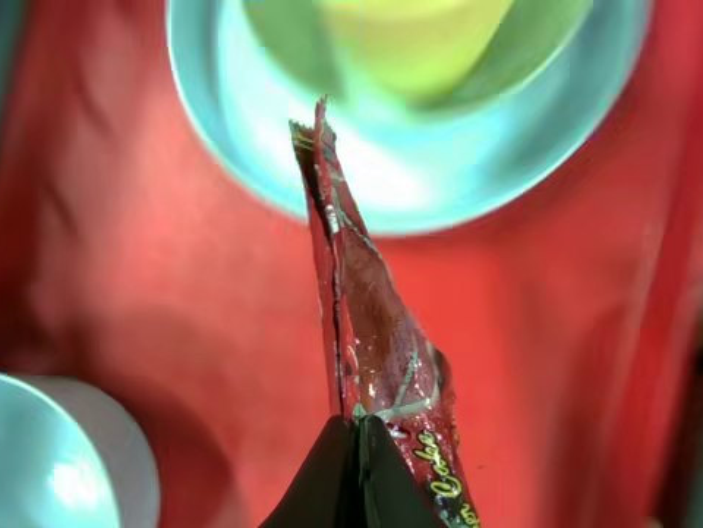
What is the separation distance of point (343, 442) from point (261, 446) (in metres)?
0.14

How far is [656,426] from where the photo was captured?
17.0 cm

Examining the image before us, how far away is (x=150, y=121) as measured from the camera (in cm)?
22.1

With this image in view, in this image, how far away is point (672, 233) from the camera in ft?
0.60

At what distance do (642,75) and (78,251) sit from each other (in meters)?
0.26

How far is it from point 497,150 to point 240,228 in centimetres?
11.4

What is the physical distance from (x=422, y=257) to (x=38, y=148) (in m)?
0.19

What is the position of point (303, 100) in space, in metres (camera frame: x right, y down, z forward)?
(-0.021, -0.071, 0.206)

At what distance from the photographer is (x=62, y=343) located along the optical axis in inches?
8.66

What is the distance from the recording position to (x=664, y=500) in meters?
0.17

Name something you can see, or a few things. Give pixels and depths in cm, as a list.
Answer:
- bowl [9, 455]: 21.8 cm
- wrapper [374, 338]: 9.8 cm
- plate [447, 175]: 19.4 cm

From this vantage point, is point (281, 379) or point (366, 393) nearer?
point (366, 393)

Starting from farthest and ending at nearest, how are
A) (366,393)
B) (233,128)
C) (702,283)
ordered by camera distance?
(233,128)
(702,283)
(366,393)

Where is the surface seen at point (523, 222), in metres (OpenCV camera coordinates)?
(0.070, -0.017, 0.194)

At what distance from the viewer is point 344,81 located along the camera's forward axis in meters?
0.17

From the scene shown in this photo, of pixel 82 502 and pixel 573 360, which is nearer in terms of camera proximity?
pixel 573 360

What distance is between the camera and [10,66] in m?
0.22

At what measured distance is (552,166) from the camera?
0.17 meters
